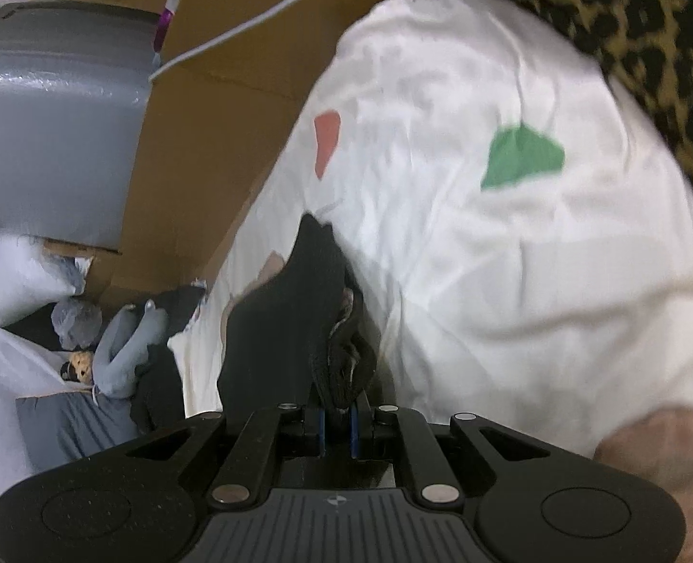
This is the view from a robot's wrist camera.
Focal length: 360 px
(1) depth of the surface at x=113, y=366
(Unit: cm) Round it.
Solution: Looks like 68 cm.
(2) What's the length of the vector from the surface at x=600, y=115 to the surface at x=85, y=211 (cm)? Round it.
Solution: My estimate is 83 cm.
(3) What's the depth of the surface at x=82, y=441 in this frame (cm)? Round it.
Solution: The surface at x=82, y=441 sits about 62 cm away.
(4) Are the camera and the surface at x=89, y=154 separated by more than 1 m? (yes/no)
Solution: No
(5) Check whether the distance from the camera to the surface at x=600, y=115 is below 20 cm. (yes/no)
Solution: Yes
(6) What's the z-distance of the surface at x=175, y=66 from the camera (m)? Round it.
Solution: Looks like 0.36 m.
